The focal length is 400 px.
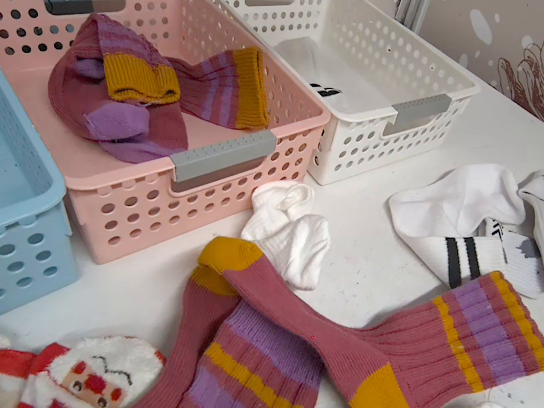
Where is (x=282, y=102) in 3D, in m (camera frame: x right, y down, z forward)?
(0.012, -0.089, 0.392)

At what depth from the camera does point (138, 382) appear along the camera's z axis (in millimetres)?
212

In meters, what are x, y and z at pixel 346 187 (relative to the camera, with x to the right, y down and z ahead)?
(0.079, -0.015, 0.411)

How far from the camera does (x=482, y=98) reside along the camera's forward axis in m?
0.603

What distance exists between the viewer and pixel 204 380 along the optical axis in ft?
0.736

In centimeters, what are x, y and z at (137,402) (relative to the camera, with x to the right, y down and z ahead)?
(-6.6, 9.4, 19.9)

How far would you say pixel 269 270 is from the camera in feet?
0.922

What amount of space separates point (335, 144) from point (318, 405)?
0.211 metres

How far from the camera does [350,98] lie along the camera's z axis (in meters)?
0.533

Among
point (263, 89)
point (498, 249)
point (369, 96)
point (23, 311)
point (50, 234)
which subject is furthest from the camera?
point (369, 96)

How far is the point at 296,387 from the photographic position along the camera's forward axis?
0.255 metres

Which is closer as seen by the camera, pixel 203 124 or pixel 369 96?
pixel 203 124

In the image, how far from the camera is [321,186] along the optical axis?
0.404 metres

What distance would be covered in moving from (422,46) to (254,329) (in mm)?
392

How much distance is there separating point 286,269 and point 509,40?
634 millimetres

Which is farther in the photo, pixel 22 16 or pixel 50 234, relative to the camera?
pixel 22 16

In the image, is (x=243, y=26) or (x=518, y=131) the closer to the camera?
(x=243, y=26)

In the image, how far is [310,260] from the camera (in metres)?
0.287

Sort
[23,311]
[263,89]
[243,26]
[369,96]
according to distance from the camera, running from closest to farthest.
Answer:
[23,311], [263,89], [243,26], [369,96]

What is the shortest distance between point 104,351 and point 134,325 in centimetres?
5.2

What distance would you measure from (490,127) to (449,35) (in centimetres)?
29.7

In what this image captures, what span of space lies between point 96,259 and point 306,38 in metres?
0.380

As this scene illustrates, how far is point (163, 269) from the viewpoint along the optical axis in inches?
12.31
